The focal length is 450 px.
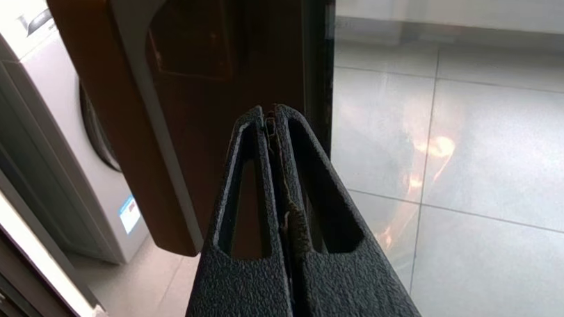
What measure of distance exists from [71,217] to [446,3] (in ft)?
4.926

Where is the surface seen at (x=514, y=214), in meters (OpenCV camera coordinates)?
(0.626, 0.151, 1.297)

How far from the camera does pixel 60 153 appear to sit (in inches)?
34.38

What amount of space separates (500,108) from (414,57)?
1.241 ft

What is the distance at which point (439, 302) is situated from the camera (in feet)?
3.761

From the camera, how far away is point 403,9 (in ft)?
5.883

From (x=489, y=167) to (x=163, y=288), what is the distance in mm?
1015

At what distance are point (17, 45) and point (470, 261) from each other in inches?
45.31

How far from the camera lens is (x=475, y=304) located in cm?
114.0

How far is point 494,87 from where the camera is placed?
163.0cm

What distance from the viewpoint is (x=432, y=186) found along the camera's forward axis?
4.505ft

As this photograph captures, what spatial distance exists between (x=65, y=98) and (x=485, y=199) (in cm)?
113.8

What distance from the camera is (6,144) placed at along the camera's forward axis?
0.918 meters

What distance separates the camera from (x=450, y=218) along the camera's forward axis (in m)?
1.298

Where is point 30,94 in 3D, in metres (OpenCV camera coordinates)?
(-0.463, -0.116, 0.764)

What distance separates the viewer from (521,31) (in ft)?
5.644

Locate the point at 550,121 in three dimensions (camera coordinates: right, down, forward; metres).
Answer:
(0.845, -0.121, 1.510)

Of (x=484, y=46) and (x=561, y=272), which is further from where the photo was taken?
(x=484, y=46)

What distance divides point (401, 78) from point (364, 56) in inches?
7.49

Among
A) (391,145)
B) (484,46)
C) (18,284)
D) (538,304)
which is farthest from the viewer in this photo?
(484,46)

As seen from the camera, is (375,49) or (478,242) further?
(375,49)

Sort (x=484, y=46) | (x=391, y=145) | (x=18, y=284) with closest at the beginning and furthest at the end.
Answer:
(x=18, y=284) < (x=391, y=145) < (x=484, y=46)

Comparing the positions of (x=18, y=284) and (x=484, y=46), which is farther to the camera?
(x=484, y=46)
